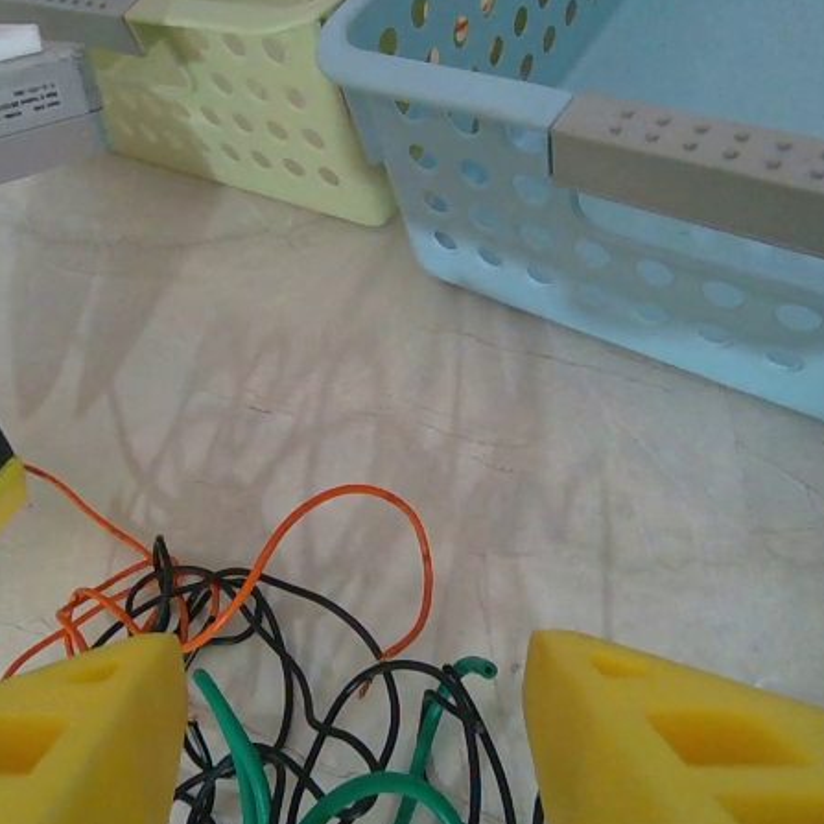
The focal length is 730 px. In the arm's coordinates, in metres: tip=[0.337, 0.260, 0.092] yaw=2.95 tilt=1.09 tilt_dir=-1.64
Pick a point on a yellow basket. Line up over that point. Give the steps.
Yellow basket: at (229, 100)
Going straight down, the gripper lands at: (441, 763)
Error right in the image ≈ -0.042 m
Error up in the image ≈ 0.177 m
Image right, in the arm's axes = (cos(yaw), sin(yaw)) = (cos(2.95), sin(2.95)) = (-0.982, 0.190)
Image up, in the arm's axes = (-sin(yaw), cos(yaw)) = (-0.190, -0.982)
Move = error right · image right + error up · image up = -0.042 · (-0.982, 0.190) + 0.177 · (-0.190, -0.982) = (0.008, -0.182) m
New position = tip + move = (0.337, 0.260) + (0.008, -0.182) = (0.345, 0.078) m
Length of the move = √(0.008² + (-0.182)²) = 0.182 m
Lined up before moving (within 0.02 m)? 0.182 ≥ 0.02, so no
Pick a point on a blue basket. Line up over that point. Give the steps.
Blue basket: at (458, 52)
Going straight down, the gripper lands at: (441, 763)
Error right in the image ≈ 0.028 m
Error up in the image ≈ 0.168 m
Image right, in the arm's axes = (cos(yaw), sin(yaw)) = (cos(2.95), sin(2.95)) = (-0.982, 0.190)
Image up, in the arm's axes = (-sin(yaw), cos(yaw)) = (-0.190, -0.982)
Move = error right · image right + error up · image up = 0.028 · (-0.982, 0.190) + 0.168 · (-0.190, -0.982) = (-0.059, -0.160) m
New position = tip + move = (0.337, 0.260) + (-0.059, -0.160) = (0.278, 0.100) m
Length of the move = √((-0.059)² + (-0.160)²) = 0.171 m
Lined up before moving (within 0.02 m)? 0.171 ≥ 0.02, so no
